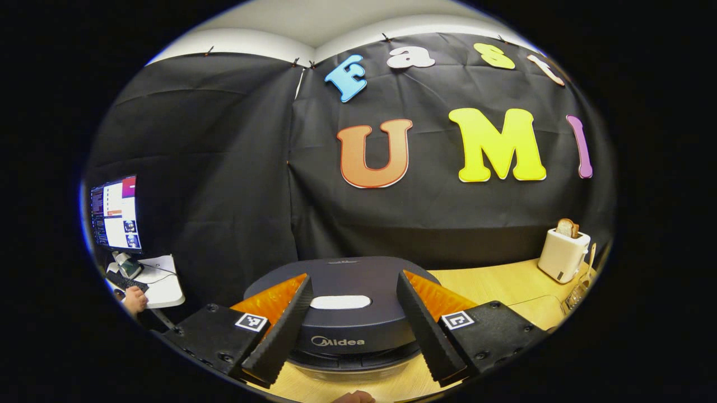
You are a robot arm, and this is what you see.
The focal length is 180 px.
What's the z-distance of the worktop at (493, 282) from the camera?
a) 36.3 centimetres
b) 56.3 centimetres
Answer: a
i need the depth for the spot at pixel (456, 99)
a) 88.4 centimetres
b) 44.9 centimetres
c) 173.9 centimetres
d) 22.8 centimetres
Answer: b
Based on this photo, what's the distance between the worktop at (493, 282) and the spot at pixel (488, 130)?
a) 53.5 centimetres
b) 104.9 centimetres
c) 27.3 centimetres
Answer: a
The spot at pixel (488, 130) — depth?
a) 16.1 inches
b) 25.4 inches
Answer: a
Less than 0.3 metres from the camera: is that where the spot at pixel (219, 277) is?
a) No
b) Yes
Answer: a
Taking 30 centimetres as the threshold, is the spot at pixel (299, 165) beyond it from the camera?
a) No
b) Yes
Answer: b
